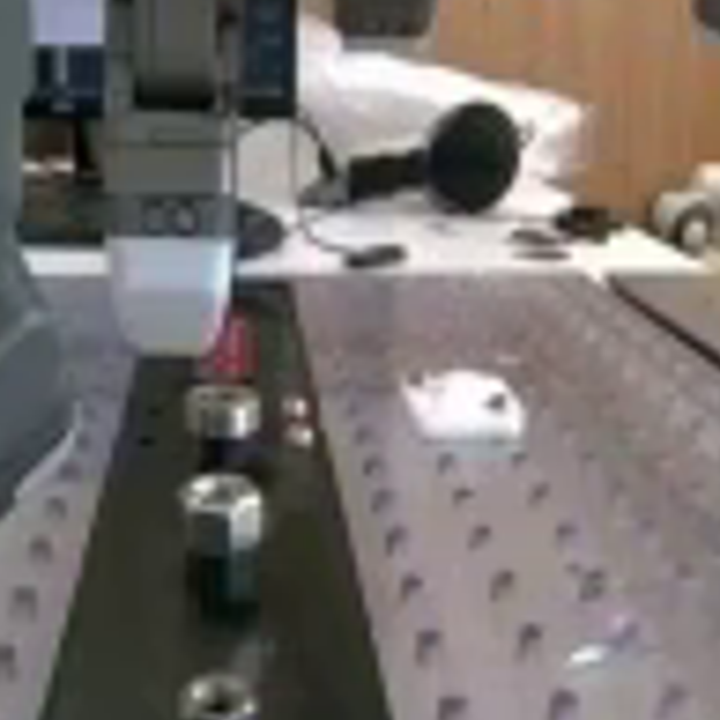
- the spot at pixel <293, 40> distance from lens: 118.7 centimeters
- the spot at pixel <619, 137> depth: 281.0 centimeters
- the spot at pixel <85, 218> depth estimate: 104.6 centimeters
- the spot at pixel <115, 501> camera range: 28.8 centimeters
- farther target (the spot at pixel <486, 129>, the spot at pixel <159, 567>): The spot at pixel <486, 129>
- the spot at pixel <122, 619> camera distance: 23.2 centimeters
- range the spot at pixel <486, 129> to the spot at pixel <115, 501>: 95.4 centimeters
